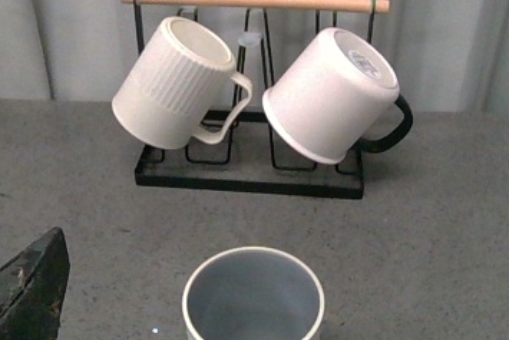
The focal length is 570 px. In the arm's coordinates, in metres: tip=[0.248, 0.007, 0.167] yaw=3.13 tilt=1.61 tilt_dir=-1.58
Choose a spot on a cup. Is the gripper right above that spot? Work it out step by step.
Cup: pixel (255, 337)
Going straight down, the gripper lands: below the picture
Offset right in the picture ~ -0.009 m
Offset up in the picture ~ 0.207 m
Picture right, in the arm's axes = (cos(yaw), sin(yaw)) = (cos(3.13), sin(3.13)) = (-1.000, 0.012)
Picture up, in the arm's axes = (-sin(yaw), cos(yaw)) = (-0.012, -1.000)
Move = offset right * picture right + offset up * picture up = -0.009 * (-1.000, 0.012) + 0.207 * (-0.012, -1.000) = (0.007, -0.207) m
Goal = tip + move = (0.248, 0.007) + (0.007, -0.207) = (0.255, -0.200) m
Distance to move = sqrt(0.007**2 + (-0.207)**2) = 0.207 m
Lined up (within 0.02 m)? 0.207 >= 0.02, so no
